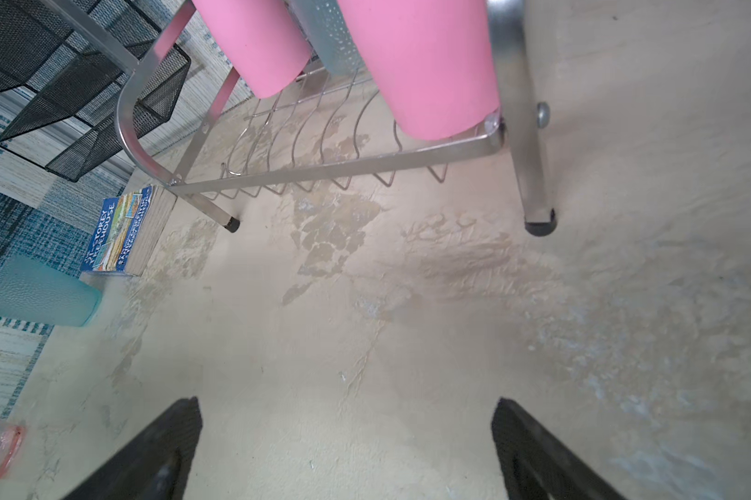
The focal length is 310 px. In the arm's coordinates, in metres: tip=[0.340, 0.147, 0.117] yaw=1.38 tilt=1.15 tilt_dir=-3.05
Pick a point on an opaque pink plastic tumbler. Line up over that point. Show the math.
Opaque pink plastic tumbler: at (413, 12)
Spot straight below the gripper: (445, 442)
Error right in the image ≈ 0.053 m (measured in the arm's xy plane; from this camera angle, the point appears left of the landing spot)
Error up in the image ≈ 0.137 m
Image right, in the arm's axes = (cos(yaw), sin(yaw)) = (cos(1.38), sin(1.38)) = (0.190, 0.982)
Image up, in the arm's axes = (-sin(yaw), cos(yaw)) = (-0.982, 0.190)
Move = error right × image right + error up × image up = 0.053 × (0.190, 0.982) + 0.137 × (-0.982, 0.190) = (-0.124, 0.078) m
Target = tip + move = (0.340, 0.147) + (-0.124, 0.078) = (0.216, 0.225) m
Length of the move = √((-0.124)² + 0.078²) = 0.146 m
Lined up before the move (within 0.02 m)? 0.146 ≥ 0.02, so no
